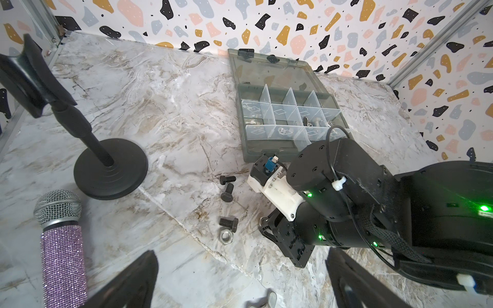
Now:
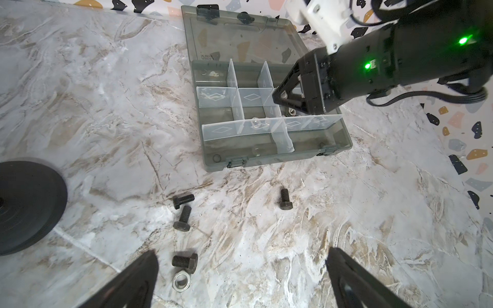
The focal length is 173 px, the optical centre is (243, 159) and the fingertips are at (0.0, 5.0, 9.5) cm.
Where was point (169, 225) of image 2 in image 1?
[216, 197]
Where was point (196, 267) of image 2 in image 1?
[236, 229]
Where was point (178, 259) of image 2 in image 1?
[224, 220]
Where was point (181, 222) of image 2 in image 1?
[227, 192]
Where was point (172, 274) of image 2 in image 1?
[218, 232]
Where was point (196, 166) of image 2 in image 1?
[237, 158]
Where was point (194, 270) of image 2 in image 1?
[235, 231]
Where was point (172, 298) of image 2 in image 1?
[218, 250]
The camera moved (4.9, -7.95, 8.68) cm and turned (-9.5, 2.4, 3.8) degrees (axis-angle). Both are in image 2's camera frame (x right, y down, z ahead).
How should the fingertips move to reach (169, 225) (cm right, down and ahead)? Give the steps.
Match in image 1: (216, 197)
Lens distortion: small
Without the rotation = (216, 197) rotated by (9.5, -2.4, -3.8) degrees = (211, 170)
Shift in y = 170 - 225 = -55 px
Pixels from centre = 170 - 159 = 11 px
Depth = (focal length × move down - pixels from centre × move ahead) / shift = (173 × (-7.95) - 11 × 8.68) / (-55) = (-1375.35 - 95.48) / (-55) = -1470.83 / (-55) = 26.7 cm
Right of the camera ≈ -11.3 cm
Down from the camera ≈ 9.5 cm
From the fingertips = (right, down, depth) - fingertips = (-11.3, 9.5, 26.7) - (0.0, 5.0, 9.5) = (-11.3, 4.5, 17.2) cm
Between the fingers? no
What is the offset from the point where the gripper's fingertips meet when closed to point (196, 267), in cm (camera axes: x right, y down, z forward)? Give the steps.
Match in image 1: (236, 229)
Lens distortion: small
Without the rotation = (236, 229) rotated by (9.5, -2.4, -3.8) degrees = (233, 198)
Shift in y = 198 - 267 = -69 px
Pixels from centre = 198 - 159 = 39 px
Depth = (focal length × move down - pixels from centre × move ahead) / shift = (173 × (-7.95) - 39 × 8.68) / (-69) = (-1375.35 - 338.52) / (-69) = -1713.87 / (-69) = 24.8 cm
Right of the camera ≈ -6.8 cm
Down from the camera ≈ 14.3 cm
From the fingertips = (right, down, depth) - fingertips = (-6.8, 14.3, 24.8) - (0.0, 5.0, 9.5) = (-6.8, 9.3, 15.3) cm
Between the fingers? no
